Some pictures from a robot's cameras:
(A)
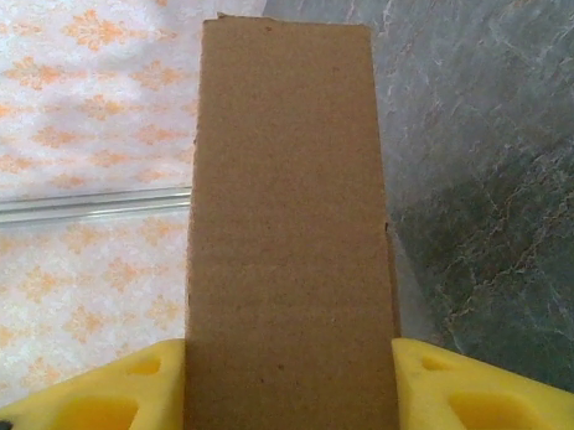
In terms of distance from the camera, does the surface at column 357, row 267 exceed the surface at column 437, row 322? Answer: no
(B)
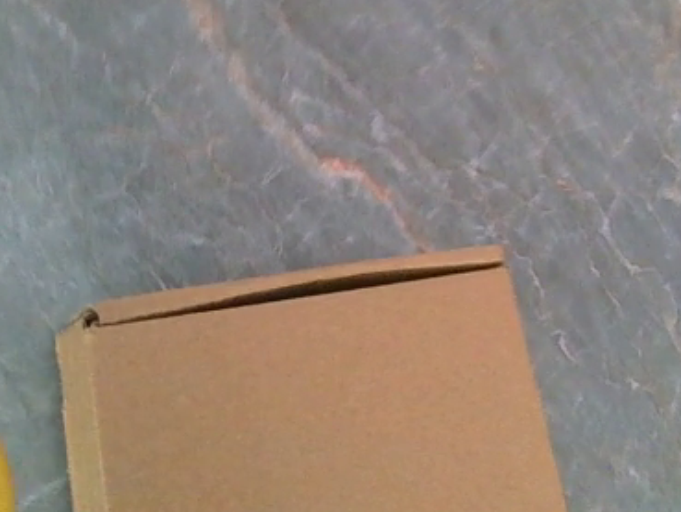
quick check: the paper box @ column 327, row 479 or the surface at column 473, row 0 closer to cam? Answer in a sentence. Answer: For the paper box @ column 327, row 479 versus the surface at column 473, row 0, closer to the camera is the paper box @ column 327, row 479.
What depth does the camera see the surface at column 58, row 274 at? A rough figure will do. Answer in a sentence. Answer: The camera sees the surface at column 58, row 274 at a depth of 223 millimeters.
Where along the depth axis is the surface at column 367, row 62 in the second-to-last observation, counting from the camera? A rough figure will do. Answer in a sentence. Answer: The distance from the camera to the surface at column 367, row 62 in the second-to-last observation is 110 millimeters.
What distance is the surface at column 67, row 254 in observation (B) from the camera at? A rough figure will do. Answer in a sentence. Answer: The camera is separated from the surface at column 67, row 254 in observation (B) by 226 millimeters.
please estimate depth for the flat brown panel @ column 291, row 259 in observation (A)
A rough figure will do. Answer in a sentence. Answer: The depth at the flat brown panel @ column 291, row 259 in observation (A) is 94 millimeters.
